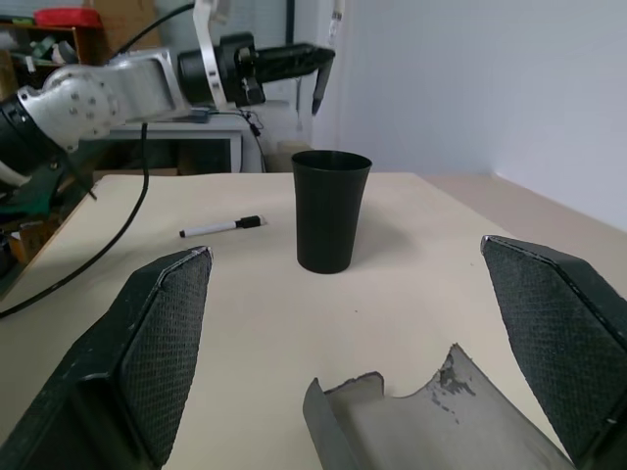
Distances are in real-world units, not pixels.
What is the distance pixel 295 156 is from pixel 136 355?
13.75 inches

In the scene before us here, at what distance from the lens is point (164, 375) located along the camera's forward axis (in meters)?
0.069

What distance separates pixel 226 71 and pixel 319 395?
0.266 metres

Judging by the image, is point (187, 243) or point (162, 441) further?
point (187, 243)

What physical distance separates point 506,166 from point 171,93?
27.14 inches

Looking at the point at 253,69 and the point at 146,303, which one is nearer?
the point at 146,303

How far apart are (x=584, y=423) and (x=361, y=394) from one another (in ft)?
0.645

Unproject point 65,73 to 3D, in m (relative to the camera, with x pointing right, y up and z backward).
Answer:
(-0.198, 0.128, -0.308)

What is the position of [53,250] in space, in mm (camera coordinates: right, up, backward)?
(-280, -18, -414)

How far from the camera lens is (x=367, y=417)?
243 mm

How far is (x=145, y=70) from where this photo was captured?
0.328 m

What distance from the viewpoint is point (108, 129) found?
34.0 centimetres

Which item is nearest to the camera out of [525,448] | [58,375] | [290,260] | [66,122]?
[58,375]

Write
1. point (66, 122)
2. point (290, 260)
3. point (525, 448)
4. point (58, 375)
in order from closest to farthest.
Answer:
point (58, 375) → point (525, 448) → point (66, 122) → point (290, 260)

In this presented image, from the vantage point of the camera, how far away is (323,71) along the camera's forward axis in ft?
1.165

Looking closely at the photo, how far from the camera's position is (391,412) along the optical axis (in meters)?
0.248

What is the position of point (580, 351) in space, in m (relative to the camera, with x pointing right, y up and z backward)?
(0.046, -0.020, -0.065)

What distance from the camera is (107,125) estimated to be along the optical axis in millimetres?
334

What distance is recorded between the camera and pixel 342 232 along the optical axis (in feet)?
1.275

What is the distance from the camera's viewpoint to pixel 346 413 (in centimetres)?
24.1

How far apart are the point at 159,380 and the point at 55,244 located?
444 millimetres

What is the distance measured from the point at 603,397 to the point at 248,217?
1.509ft
